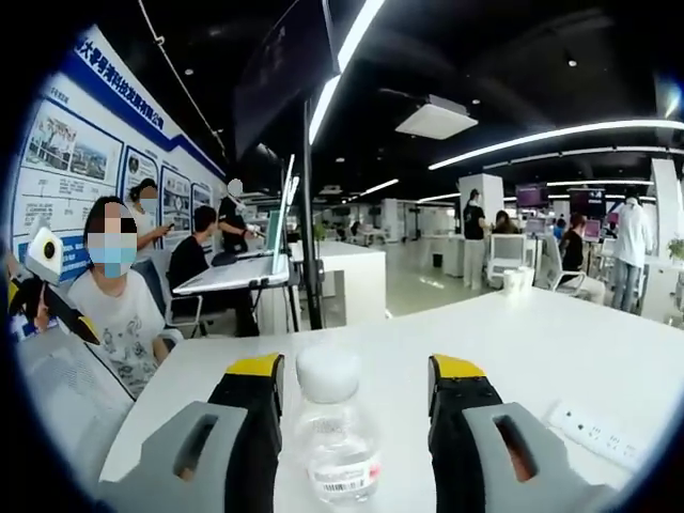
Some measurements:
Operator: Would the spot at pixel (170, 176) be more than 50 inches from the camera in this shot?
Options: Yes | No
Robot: Yes
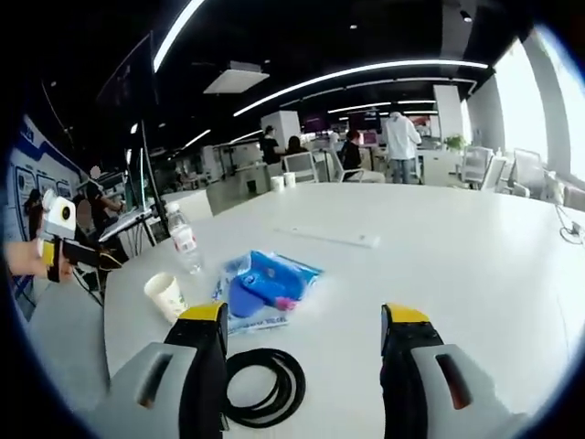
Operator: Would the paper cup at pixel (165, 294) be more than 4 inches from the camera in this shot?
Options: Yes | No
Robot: Yes
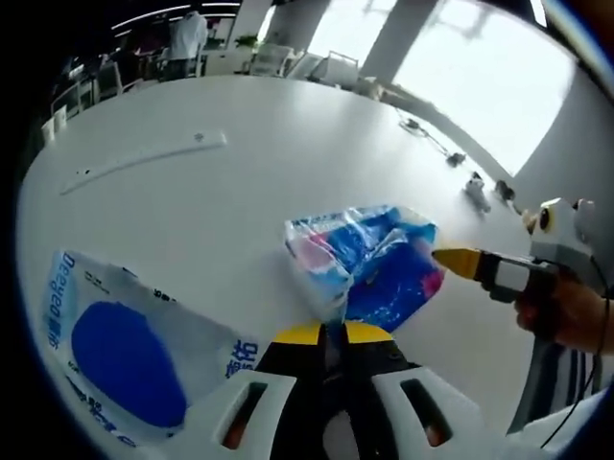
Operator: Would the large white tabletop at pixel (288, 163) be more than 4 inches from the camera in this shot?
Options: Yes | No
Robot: Yes
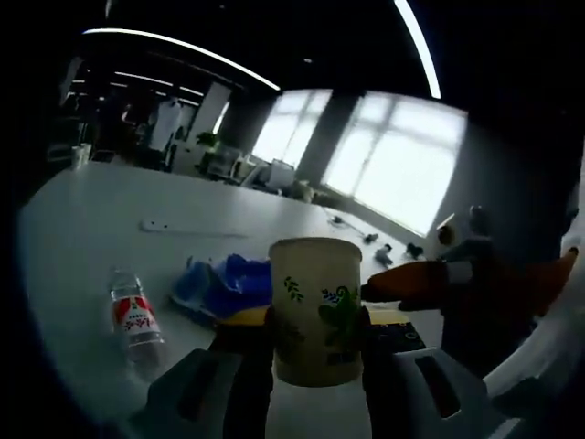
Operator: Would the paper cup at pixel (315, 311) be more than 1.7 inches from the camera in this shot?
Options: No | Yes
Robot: Yes
